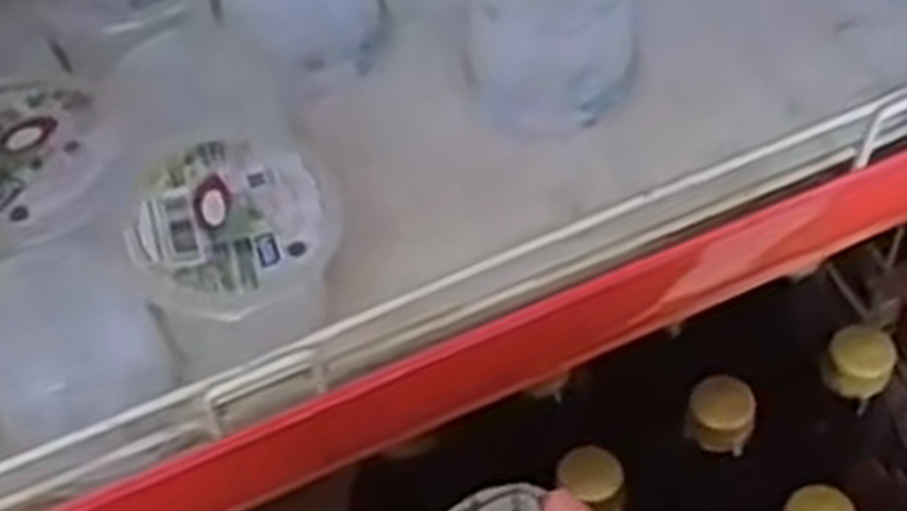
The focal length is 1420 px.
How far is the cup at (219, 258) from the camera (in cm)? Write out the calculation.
Endpoints: (196, 143), (287, 346)
Physical size ≈ 7.2 cm
Size in pixels = √((287 − 196)² + (346 − 143)²) = 222 px
Depth = focal length × physical size / size in pixels = 1420 × 7.2 / 222 = 46.1 cm
